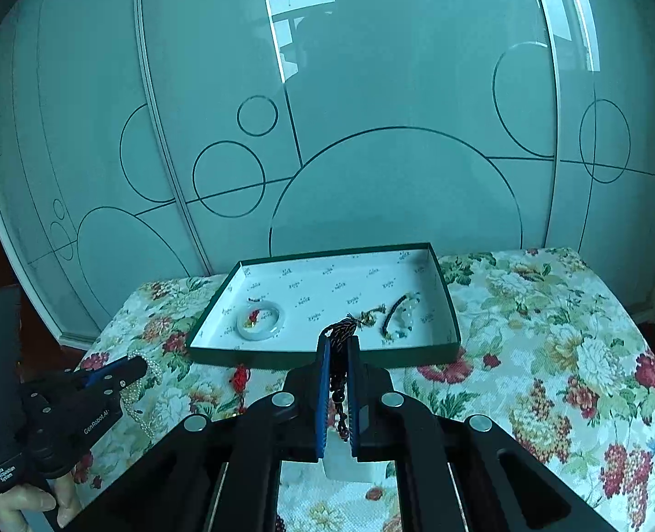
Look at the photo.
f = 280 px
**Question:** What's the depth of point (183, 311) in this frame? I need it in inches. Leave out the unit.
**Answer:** 17.9

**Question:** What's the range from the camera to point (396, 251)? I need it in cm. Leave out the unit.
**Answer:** 44.0

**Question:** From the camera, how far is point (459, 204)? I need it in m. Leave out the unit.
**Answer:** 0.445

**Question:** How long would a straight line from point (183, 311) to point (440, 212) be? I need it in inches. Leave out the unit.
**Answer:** 19.1

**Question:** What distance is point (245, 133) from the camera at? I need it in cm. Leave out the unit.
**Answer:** 42.7

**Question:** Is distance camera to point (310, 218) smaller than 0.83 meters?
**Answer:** Yep

